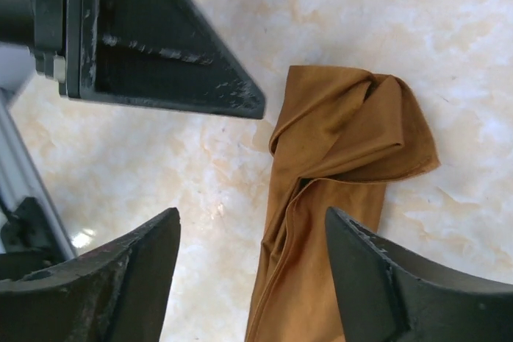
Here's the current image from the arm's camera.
1. Left or right: which way must the jaws travel to line up with the cloth at (353, 140)?
Right.
2. Robot, how far forward along the gripper's axis is the cloth at (353, 140) from your fingertips (cm)?
6.7cm.
